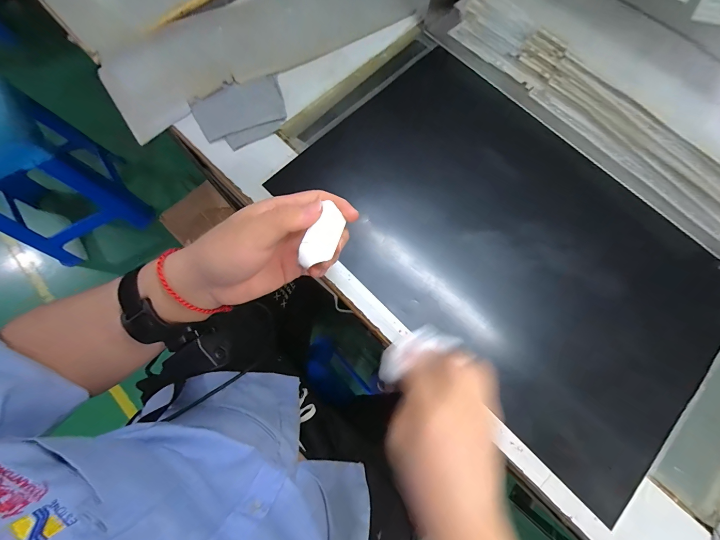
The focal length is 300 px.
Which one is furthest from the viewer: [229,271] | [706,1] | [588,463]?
[706,1]

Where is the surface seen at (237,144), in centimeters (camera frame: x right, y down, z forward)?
(-14.5, -14.8, 35.7)

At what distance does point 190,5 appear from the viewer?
40.7 cm

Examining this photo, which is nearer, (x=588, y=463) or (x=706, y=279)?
(x=588, y=463)

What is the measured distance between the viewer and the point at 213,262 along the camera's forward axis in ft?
0.744

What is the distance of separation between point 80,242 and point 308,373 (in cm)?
99.5

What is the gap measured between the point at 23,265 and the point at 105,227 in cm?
75.6

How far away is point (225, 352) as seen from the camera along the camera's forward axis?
274mm

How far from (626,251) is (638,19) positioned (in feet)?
0.975

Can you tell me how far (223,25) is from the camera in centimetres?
37.9

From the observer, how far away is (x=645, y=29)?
384 mm

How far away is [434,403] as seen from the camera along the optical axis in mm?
234

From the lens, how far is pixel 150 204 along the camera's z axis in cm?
117.1

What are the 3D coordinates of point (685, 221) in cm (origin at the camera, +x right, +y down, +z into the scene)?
(38.9, -5.8, 36.2)

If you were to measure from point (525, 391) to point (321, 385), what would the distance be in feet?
1.286

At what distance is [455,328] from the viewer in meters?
0.307

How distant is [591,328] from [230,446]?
40.9 cm

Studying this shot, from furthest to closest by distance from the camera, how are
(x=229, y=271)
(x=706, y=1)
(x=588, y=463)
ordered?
(x=706, y=1) > (x=588, y=463) > (x=229, y=271)

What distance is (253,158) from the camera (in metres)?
0.355

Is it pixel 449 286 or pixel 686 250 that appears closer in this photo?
pixel 449 286

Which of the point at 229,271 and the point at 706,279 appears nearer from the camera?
the point at 229,271

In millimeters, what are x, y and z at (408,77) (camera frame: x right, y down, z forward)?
(64, -257, 404)

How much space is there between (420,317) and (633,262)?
0.890 ft
